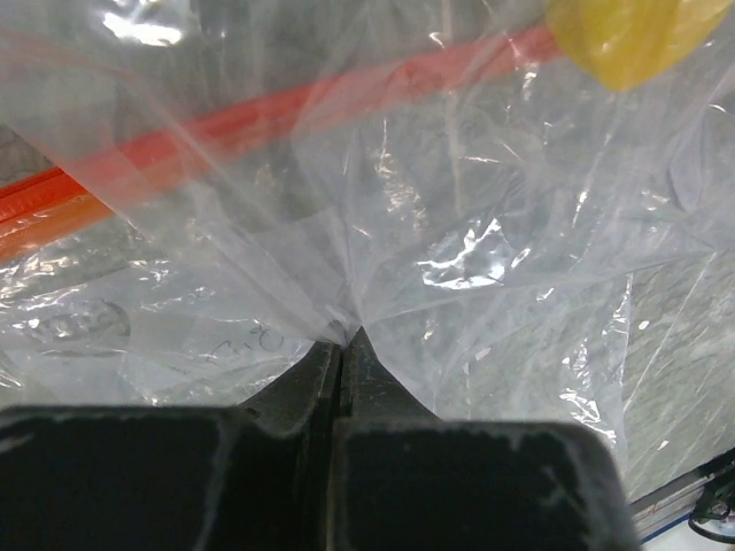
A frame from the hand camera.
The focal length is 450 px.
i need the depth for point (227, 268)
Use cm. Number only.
15

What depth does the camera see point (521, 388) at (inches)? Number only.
10

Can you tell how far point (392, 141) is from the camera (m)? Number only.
0.15

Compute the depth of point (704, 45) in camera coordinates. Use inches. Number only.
7

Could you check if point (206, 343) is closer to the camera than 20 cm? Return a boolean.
True

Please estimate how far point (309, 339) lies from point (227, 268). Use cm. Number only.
4

